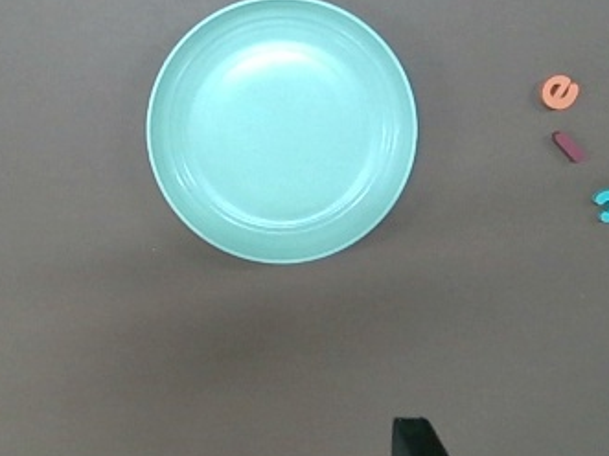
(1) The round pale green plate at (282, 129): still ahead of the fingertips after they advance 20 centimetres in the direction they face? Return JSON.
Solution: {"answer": true}
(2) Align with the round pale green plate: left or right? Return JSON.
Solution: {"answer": "right"}
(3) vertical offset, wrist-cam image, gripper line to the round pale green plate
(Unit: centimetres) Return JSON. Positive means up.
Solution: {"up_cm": 5.5}
